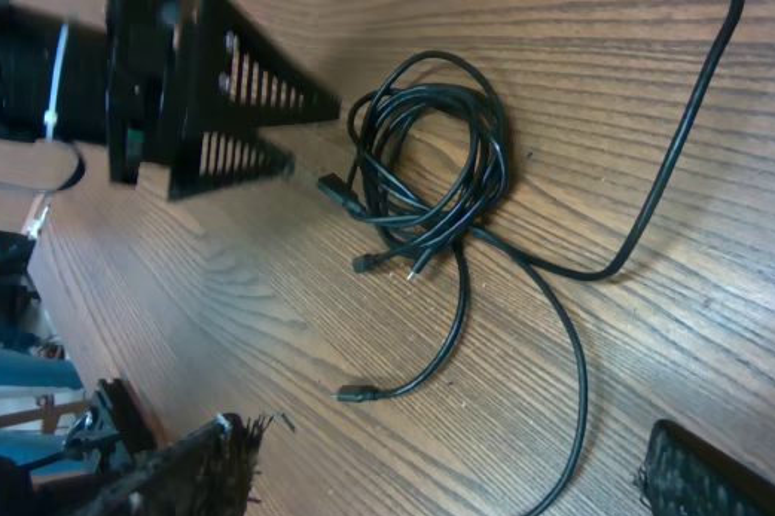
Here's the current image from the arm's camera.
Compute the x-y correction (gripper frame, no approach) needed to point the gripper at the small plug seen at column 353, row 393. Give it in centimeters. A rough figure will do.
7 cm to the left, 14 cm down
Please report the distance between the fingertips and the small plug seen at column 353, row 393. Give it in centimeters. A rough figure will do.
24 cm
